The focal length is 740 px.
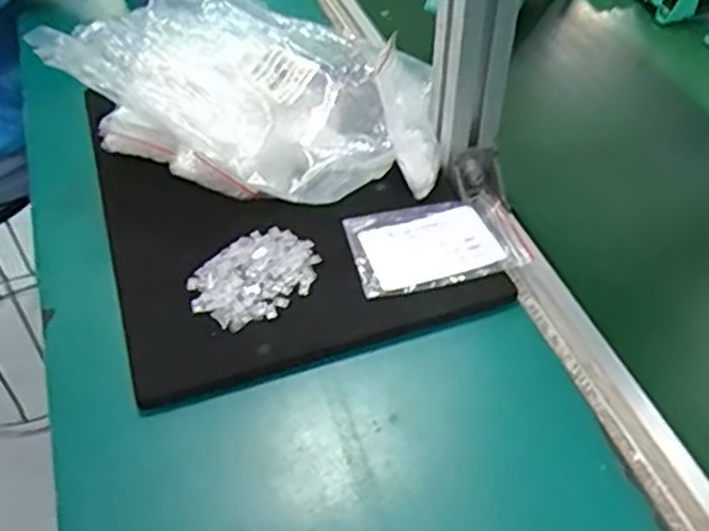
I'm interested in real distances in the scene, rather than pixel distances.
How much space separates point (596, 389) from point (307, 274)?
0.202 meters

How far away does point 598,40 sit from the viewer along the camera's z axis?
0.817 metres

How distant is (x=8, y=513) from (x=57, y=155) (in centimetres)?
79.8

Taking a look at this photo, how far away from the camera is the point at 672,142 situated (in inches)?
27.23

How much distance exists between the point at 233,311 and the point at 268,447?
103mm

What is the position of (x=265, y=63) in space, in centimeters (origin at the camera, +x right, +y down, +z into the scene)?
(-6.8, -15.6, 57.5)

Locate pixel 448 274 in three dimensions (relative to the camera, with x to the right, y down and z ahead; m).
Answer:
(0.064, 0.006, 0.500)

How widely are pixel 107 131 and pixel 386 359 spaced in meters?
0.285

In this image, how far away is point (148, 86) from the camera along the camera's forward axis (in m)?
0.587

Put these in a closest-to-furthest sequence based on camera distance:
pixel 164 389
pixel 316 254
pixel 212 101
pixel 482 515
pixel 482 515 → pixel 164 389 → pixel 316 254 → pixel 212 101

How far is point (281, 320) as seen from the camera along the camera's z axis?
481 mm

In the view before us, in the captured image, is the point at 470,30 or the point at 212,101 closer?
the point at 470,30

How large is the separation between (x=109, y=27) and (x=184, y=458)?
0.342m

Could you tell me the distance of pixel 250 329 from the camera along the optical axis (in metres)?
0.478

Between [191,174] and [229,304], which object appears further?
[191,174]

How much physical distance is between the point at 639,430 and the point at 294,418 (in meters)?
0.203

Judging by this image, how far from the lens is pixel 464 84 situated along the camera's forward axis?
20.32 inches

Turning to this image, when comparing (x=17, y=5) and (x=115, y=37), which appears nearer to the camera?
(x=115, y=37)

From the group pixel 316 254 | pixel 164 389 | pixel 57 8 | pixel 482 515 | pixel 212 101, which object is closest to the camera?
pixel 482 515

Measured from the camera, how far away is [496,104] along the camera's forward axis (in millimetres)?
537

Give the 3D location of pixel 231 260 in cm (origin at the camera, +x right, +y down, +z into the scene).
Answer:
(-8.4, -0.3, 51.1)

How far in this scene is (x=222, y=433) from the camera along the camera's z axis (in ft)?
1.399

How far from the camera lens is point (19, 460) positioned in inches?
52.24
